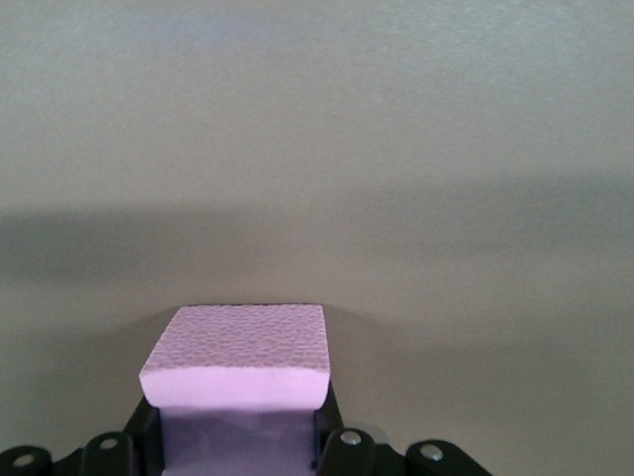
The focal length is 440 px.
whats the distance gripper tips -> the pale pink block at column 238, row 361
about 4 cm
